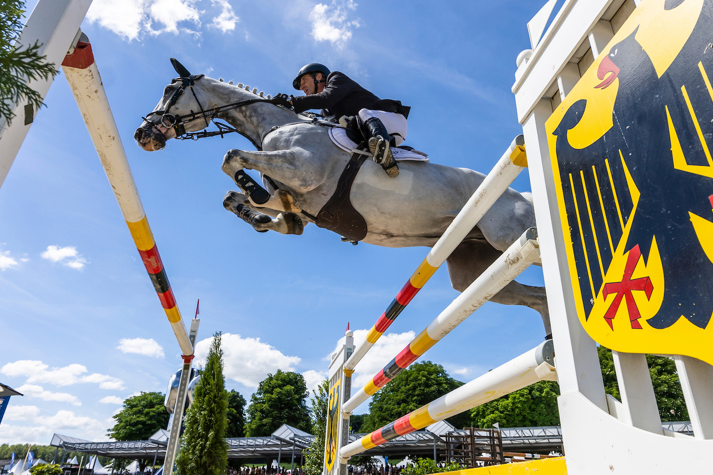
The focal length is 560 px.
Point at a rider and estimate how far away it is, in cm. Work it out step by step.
Location: (351, 105)
Endpoints: (296, 75), (404, 140)
Span in the image = √((404 - 296)² + (140 - 75)²) = 126 px
Real span ≈ 96.8 cm
Distance from the camera = focal length · real span / span in the image = 560 · 96.8 / 126 = 430.2 cm
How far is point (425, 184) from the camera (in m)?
3.58
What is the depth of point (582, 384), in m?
1.79
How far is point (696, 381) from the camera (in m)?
1.59
